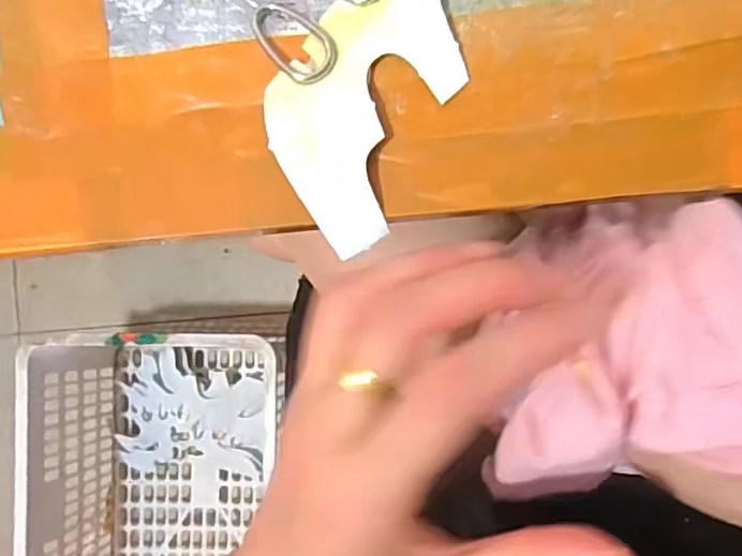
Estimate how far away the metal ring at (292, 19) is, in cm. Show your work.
Edge pixels: (258, 7), (326, 75)
True span ≈ 3.4 cm
Span in pixels = √((326 − 258)² + (75 − 7)²) = 96 px
Focal length ≈ 610 px
Distance = focal length × true span ÷ span in pixels = 610 × 3.4 ÷ 96 = 21.6 cm
